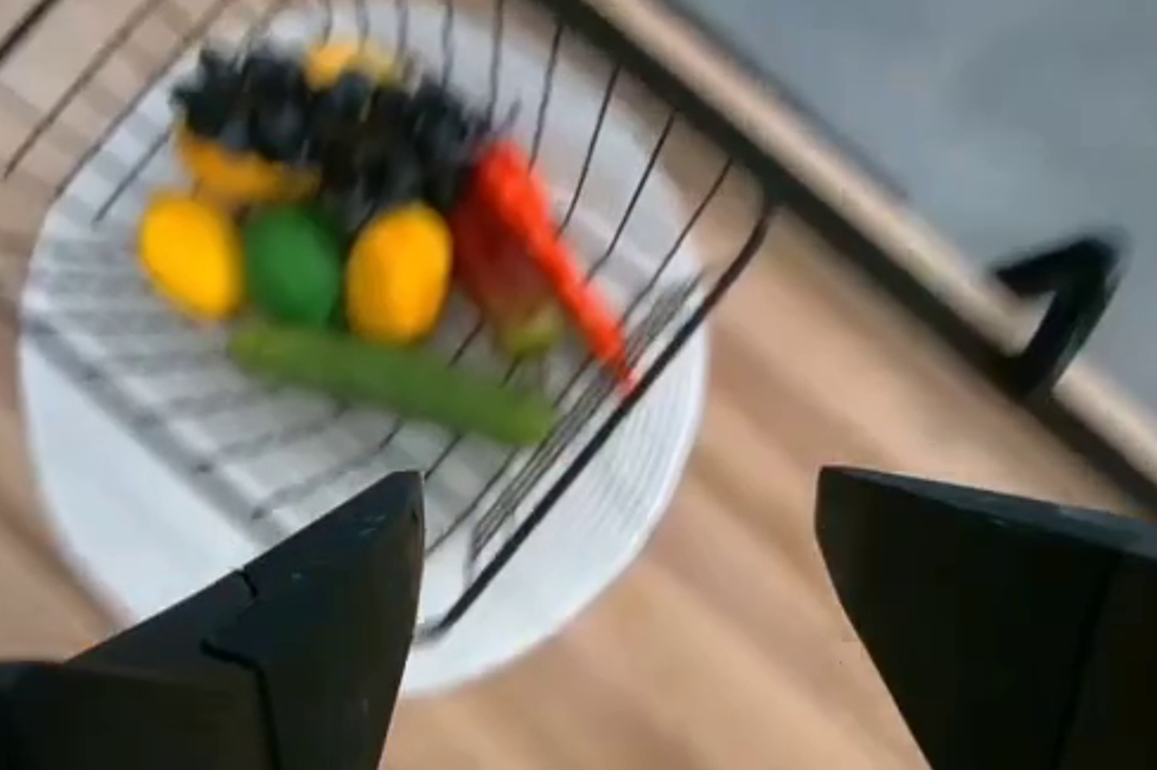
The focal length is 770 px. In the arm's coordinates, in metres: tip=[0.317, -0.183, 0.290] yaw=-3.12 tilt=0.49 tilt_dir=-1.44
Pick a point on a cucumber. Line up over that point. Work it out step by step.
Cucumber: pixel (392, 385)
Spot straight below the gripper: (608, 478)
Offset right in the picture ≈ -0.104 m
Offset up in the picture ≈ 0.044 m
Picture right, in the arm's axes = (cos(yaw), sin(yaw)) = (cos(-3.12), sin(-3.12)) = (-1.000, -0.022)
Picture up, in the arm's axes = (-sin(yaw), cos(yaw)) = (0.022, -1.000)
Move = offset right · picture right + offset up · picture up = -0.104 · (-1.000, -0.022) + 0.044 · (0.022, -1.000) = (0.105, -0.042) m
Goal = tip + move = (0.317, -0.183) + (0.105, -0.042) = (0.422, -0.225) m
Length of the move = √(0.105² + (-0.042)²) = 0.113 m
Already lined up (within 0.02 m)? 0.113 ≥ 0.02, so no
